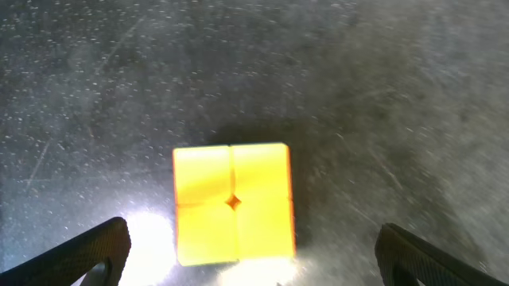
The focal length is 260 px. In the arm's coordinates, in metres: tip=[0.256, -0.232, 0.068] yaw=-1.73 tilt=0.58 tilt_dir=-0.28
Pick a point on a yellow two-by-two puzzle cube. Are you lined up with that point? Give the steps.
Yellow two-by-two puzzle cube: at (233, 202)
Going straight down, the gripper lands at: (251, 218)
Gap right in the image ~ -0.008 m
Gap up in the image ~ 0.006 m
Image right, in the arm's axes = (cos(yaw), sin(yaw)) = (cos(-1.73), sin(-1.73)) = (-0.159, -0.987)
Image up, in the arm's axes = (-sin(yaw), cos(yaw)) = (0.987, -0.159)
Move = gap right * image right + gap up * image up = -0.008 * (-0.159, -0.987) + 0.006 * (0.987, -0.159) = (0.007, 0.007) m
Goal = tip + move = (0.256, -0.232) + (0.007, 0.007) = (0.263, -0.225) m
Length of the move = sqrt(0.007**2 + 0.007**2) = 0.010 m
Lined up (within 0.02 m)? 0.010 < 0.02, so yes
